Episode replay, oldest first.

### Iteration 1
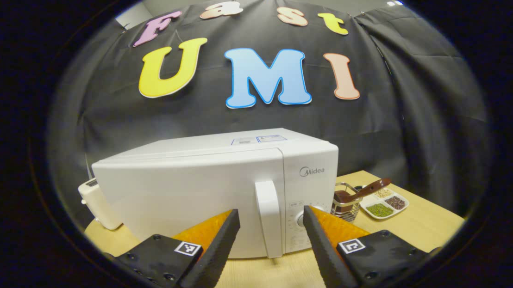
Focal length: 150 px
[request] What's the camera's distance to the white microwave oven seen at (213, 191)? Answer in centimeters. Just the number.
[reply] 16.5
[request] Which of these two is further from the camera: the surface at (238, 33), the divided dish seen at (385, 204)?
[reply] surface at (238, 33)
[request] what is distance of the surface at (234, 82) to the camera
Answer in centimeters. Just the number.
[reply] 53.7

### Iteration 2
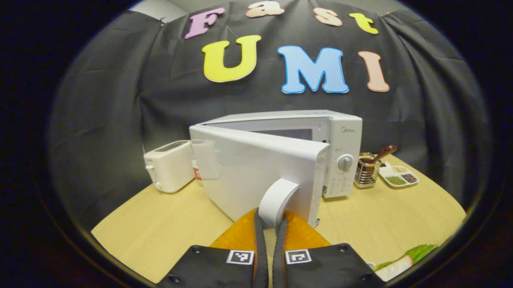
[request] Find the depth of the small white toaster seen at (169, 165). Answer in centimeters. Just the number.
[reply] 47.9
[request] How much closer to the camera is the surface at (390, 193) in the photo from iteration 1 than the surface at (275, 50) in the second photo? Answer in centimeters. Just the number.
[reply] 30.7

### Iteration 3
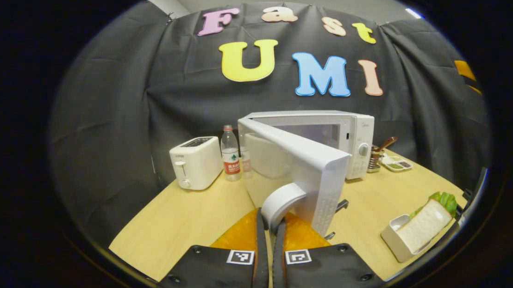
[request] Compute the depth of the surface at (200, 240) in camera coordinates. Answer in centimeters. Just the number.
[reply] 27.0
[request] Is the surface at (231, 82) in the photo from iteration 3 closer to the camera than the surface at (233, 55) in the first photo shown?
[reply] no

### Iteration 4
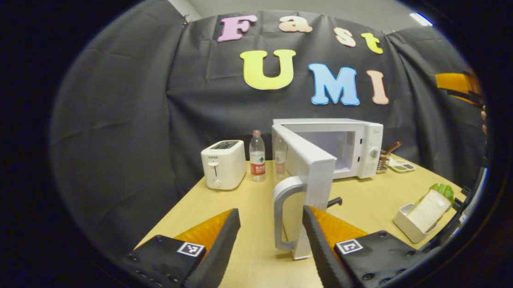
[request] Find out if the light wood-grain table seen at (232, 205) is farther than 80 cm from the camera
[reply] no
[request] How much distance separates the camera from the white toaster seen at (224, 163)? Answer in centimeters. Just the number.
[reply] 53.3
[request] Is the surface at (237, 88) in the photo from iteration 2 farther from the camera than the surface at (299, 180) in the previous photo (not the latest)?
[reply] yes

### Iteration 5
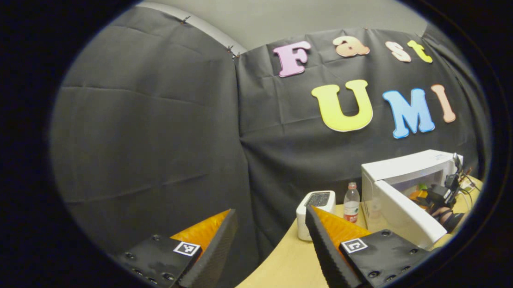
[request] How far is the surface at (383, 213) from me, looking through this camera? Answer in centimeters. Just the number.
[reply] 24.6

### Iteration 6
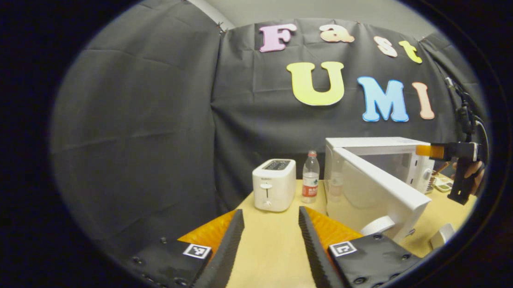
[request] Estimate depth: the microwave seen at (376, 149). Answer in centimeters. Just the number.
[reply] 35.3
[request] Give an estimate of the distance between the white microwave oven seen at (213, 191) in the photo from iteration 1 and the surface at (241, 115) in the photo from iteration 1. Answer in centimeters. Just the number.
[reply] 42.9
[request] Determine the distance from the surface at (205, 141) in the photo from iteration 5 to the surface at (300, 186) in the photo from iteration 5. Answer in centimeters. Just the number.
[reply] 59.6
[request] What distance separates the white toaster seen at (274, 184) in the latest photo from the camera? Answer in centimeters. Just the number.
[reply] 48.9
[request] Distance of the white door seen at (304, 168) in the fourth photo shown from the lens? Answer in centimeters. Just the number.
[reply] 15.8
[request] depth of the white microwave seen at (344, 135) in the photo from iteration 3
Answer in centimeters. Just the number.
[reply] 43.4
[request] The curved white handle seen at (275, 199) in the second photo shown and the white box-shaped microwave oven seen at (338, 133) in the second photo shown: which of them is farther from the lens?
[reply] white box-shaped microwave oven
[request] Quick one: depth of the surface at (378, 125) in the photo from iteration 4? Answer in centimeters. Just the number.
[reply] 43.0
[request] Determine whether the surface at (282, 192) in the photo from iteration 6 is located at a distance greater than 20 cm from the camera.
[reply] yes
